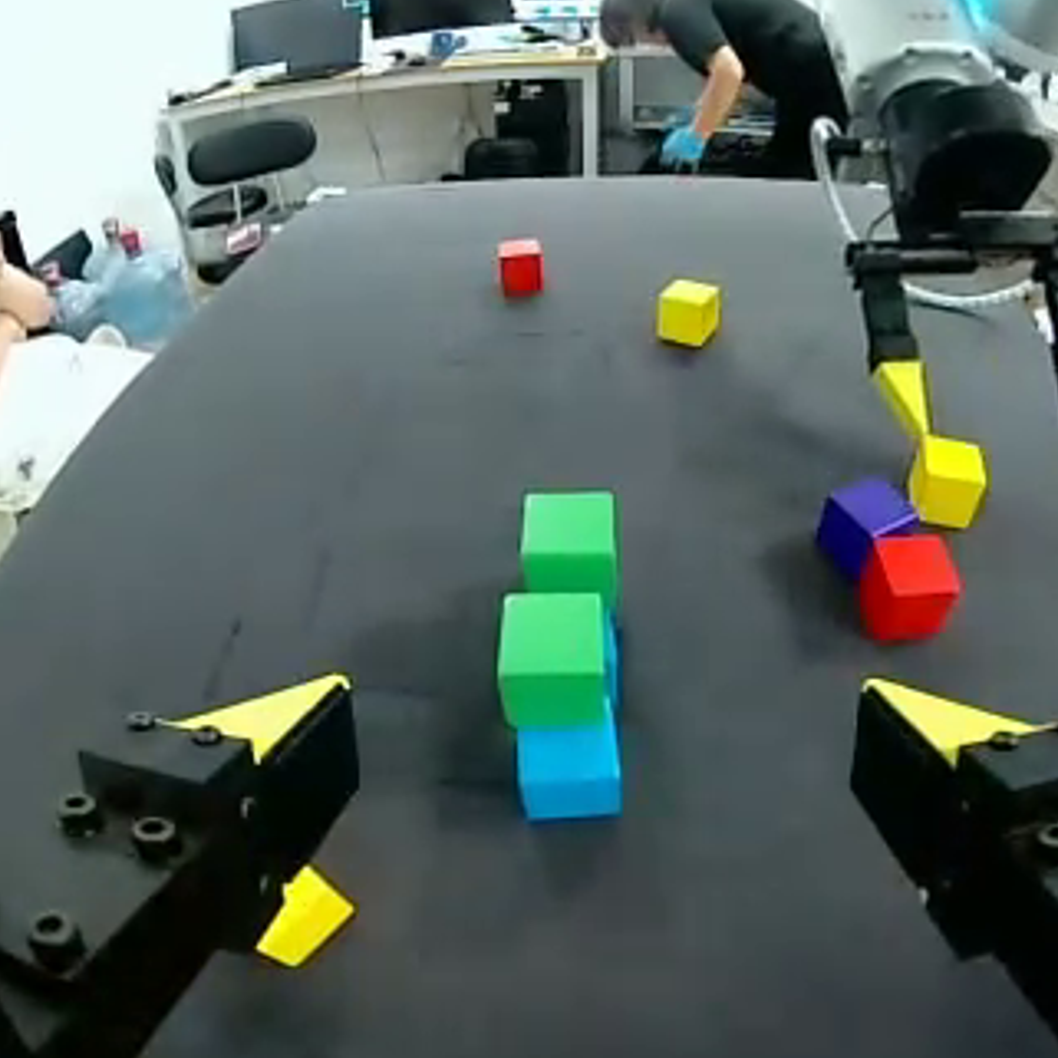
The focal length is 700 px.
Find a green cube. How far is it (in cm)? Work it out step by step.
Location: (552, 644)
Edges: (499, 660), (604, 660)
Size in pixels = 604 - 499 = 105 px
Physical size: about 2.9 cm
Distance from the camera = focal length * physical size / size in pixels = 700 * 2.9 / 105 = 19.3 cm
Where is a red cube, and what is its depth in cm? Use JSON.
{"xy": [911, 578], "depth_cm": 24.3}
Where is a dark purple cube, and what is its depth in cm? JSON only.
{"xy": [868, 512], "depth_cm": 27.2}
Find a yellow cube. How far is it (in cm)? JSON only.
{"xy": [690, 304], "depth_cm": 42.4}
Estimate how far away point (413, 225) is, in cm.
64.2
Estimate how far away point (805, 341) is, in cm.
44.9
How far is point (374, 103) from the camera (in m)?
2.476
